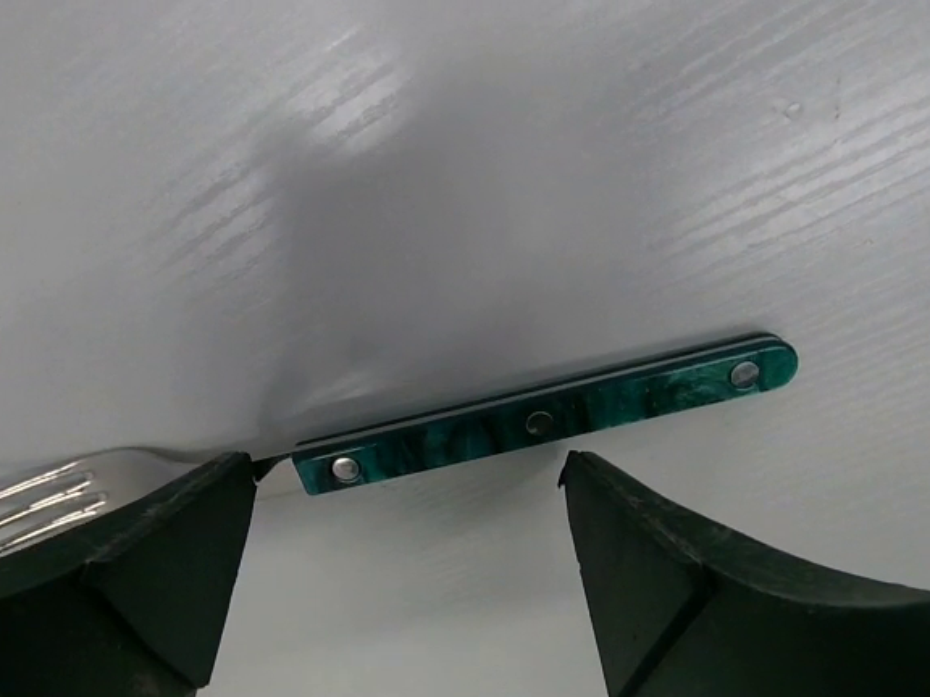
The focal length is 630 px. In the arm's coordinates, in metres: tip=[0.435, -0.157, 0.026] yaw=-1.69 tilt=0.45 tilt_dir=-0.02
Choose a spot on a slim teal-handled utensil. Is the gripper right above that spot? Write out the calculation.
Slim teal-handled utensil: pixel (745, 367)
Going straight down, the gripper lands at: (408, 457)
Gap right in the picture ≈ 0.076 m
Gap up in the picture ≈ 0.024 m
Picture right, in the arm's axes = (cos(yaw), sin(yaw)) = (cos(-1.69), sin(-1.69)) = (-0.119, -0.993)
Picture up, in the arm's axes = (-sin(yaw), cos(yaw)) = (0.993, -0.119)
Move = gap right · picture right + gap up · picture up = 0.076 · (-0.119, -0.993) + 0.024 · (0.993, -0.119) = (0.015, -0.078) m
Goal = tip + move = (0.435, -0.157) + (0.015, -0.078) = (0.450, -0.235) m
Length of the move = √(0.015² + (-0.078)²) = 0.079 m
Lined up (within 0.02 m)? 0.079 ≥ 0.02, so no
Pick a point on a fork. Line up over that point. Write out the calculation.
Fork: pixel (84, 488)
Going straight down, the gripper lands at: (408, 457)
Gap right in the picture ≈ -0.087 m
Gap up in the picture ≈ -0.015 m
Picture right, in the arm's axes = (cos(yaw), sin(yaw)) = (cos(-1.69), sin(-1.69)) = (-0.119, -0.993)
Picture up, in the arm's axes = (-sin(yaw), cos(yaw)) = (0.993, -0.119)
Move = gap right · picture right + gap up · picture up = -0.087 · (-0.119, -0.993) + (-0.015) · (0.993, -0.119) = (-0.005, 0.088) m
Goal = tip + move = (0.435, -0.157) + (-0.005, 0.088) = (0.430, -0.069) m
Length of the move = √((-0.005)² + 0.088²) = 0.088 m
Lined up to begin with (within 0.02 m)? 0.088 ≥ 0.02, so no
